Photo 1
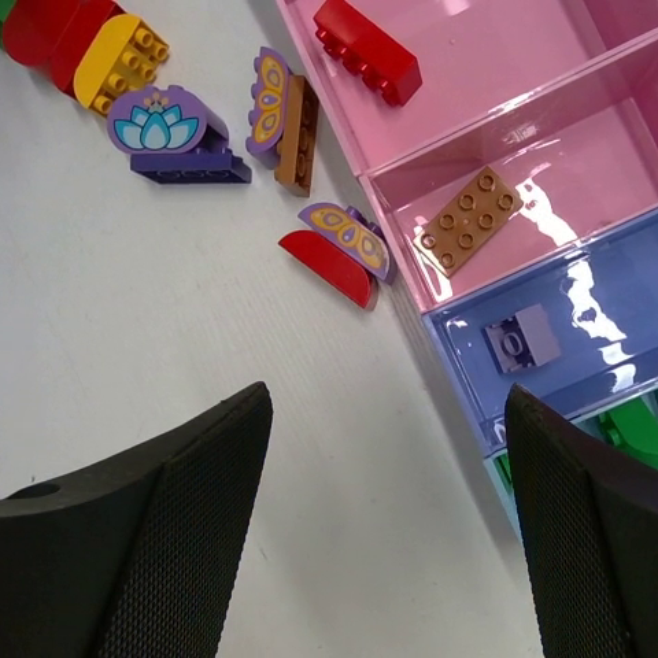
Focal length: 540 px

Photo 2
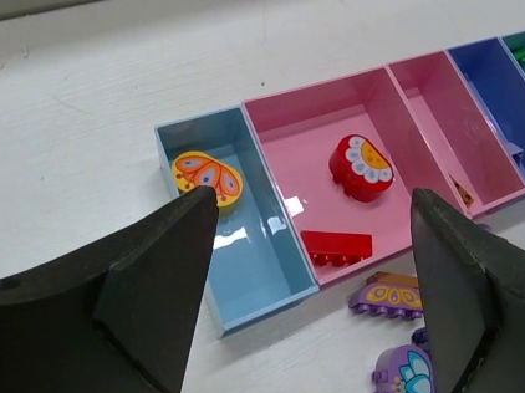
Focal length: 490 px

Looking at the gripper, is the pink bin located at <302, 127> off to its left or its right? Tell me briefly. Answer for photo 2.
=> Left.
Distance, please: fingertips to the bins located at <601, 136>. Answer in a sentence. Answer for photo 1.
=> It measures 24.8 cm.
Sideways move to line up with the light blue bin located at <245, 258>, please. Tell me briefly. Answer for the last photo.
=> Should be 6.9 cm left.
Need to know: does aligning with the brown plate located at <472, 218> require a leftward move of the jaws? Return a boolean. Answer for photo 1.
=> False
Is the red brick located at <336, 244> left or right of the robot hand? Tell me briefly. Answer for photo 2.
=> Looks like right.
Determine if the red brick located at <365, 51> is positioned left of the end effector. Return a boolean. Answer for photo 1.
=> True
